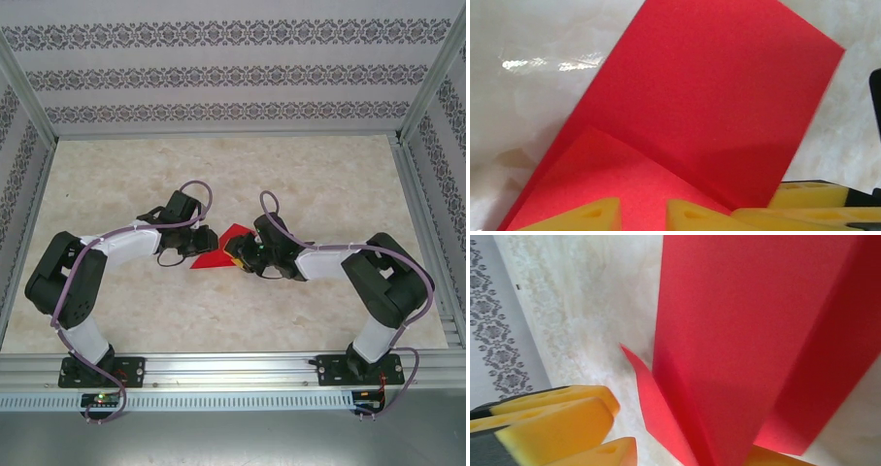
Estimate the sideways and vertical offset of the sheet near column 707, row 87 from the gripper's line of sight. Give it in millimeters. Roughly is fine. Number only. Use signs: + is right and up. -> 33, 13
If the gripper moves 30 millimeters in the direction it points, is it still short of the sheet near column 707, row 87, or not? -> Yes.
